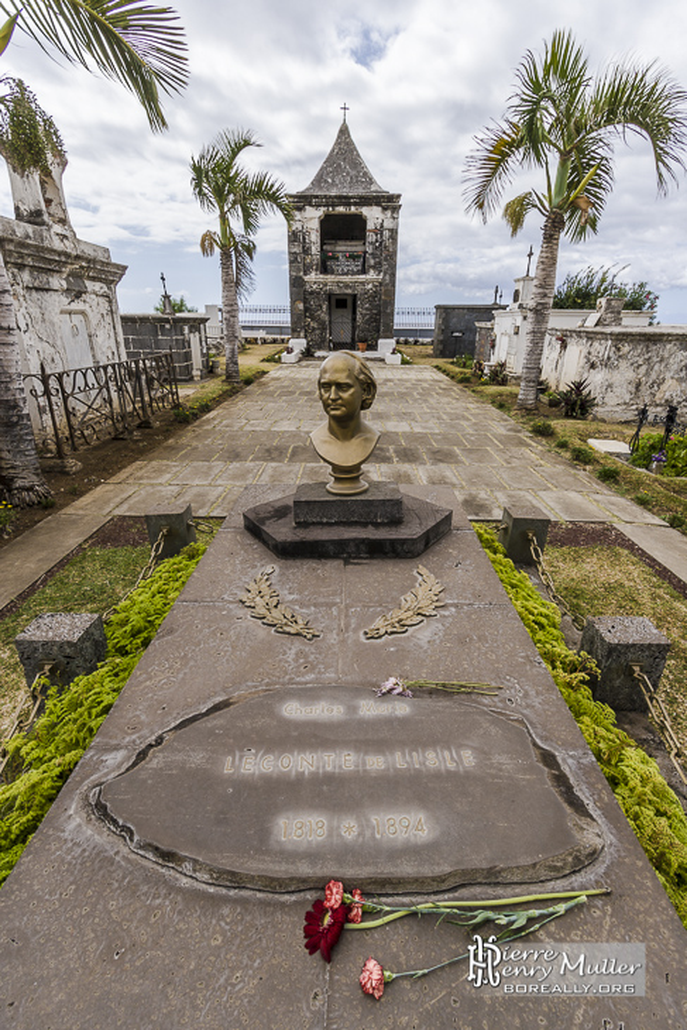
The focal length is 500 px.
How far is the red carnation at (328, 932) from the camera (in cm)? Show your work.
Edges: (344, 903), (326, 962)
True span ≈ 17.9 cm
Apparent span = √((344 − 326)² + (962 − 903)²) = 62 px
Depth = focal length × true span / apparent span = 500 × 17.9 / 62 = 144.4 cm
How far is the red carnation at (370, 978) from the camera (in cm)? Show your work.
Edges: (371, 957), (371, 995)
True span ≈ 10.6 cm
Apparent span = 995 − 957 = 38 px
Depth = focal length × true span / apparent span = 500 × 10.6 / 38 = 139.5 cm
